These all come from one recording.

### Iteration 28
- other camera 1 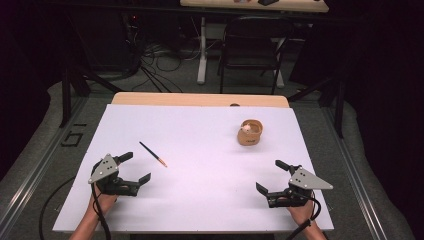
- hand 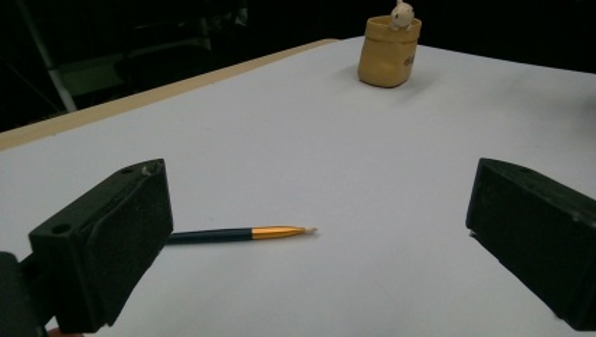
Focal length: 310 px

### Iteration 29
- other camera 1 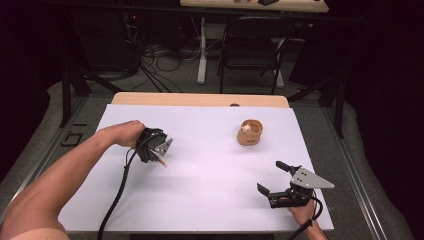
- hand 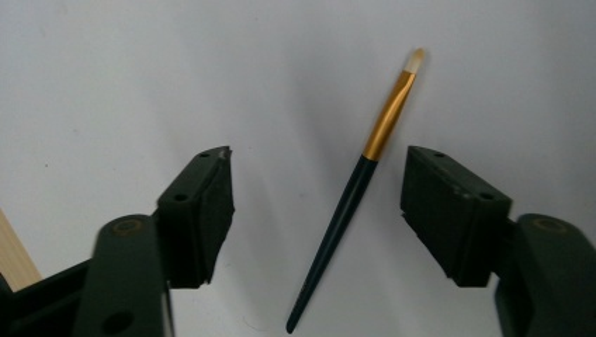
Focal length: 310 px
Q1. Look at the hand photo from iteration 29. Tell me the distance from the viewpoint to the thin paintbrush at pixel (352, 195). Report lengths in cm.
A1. Roughly 13.1 cm

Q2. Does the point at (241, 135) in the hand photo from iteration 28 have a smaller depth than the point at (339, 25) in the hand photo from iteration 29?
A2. No

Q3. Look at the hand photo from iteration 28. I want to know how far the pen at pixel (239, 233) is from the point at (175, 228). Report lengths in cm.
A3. Roughly 4.9 cm

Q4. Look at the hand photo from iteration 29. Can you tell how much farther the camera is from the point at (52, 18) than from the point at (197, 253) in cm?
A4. Roughly 7.7 cm

